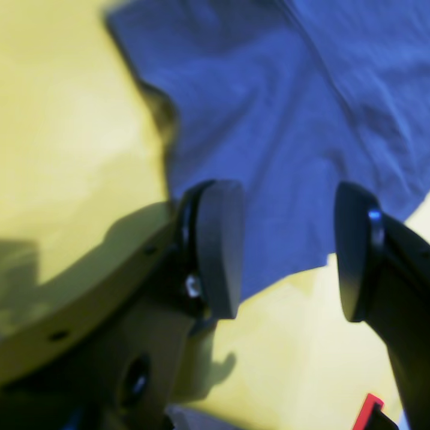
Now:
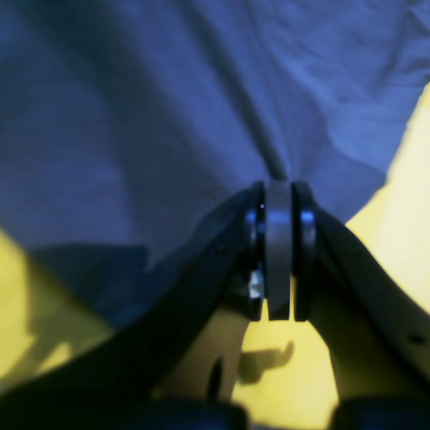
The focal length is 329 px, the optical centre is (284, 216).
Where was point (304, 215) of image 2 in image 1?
moved
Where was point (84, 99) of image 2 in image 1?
[268, 174]
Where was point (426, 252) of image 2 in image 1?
hidden
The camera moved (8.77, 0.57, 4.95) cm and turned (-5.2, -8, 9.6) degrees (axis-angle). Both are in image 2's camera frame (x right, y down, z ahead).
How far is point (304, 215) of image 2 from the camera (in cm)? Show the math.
Match in image 1: it moved, so can't triangulate
Estimated depth ≈ 9.5 cm
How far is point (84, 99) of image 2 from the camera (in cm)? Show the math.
Match in image 1: (268, 174)
Lens distortion: small
Corrected for the turn = (268, 174) rotated by (5.2, 8, -9.6) degrees = (305, 143)
Parallax in x = 305 - 84 = 221 px
Pixels from centre = 305 - 284 = 21 px
Depth = (focal length * move right - pixels from centre * move ahead) / parallax = (329 * 8.77 - 21 * 4.95) / 221 = (2885.33 - 103.95) / 221 = 2781.38 / 221 = 12.6 cm
